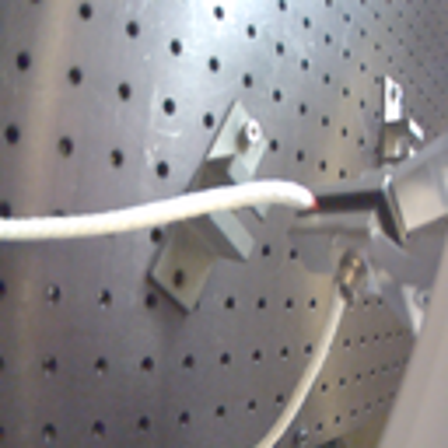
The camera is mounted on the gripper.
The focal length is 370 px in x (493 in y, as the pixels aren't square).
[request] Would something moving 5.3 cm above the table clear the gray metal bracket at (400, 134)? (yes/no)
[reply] yes
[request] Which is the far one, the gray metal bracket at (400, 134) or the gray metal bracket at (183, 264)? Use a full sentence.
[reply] Comparing how far the gray metal bracket at (400, 134) and the gray metal bracket at (183, 264) are from the camera, the farther is the gray metal bracket at (400, 134).
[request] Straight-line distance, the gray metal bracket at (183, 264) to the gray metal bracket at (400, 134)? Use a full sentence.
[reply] The estimated distance from the gray metal bracket at (400, 134) to the gray metal bracket at (183, 264) is 22.7 cm.
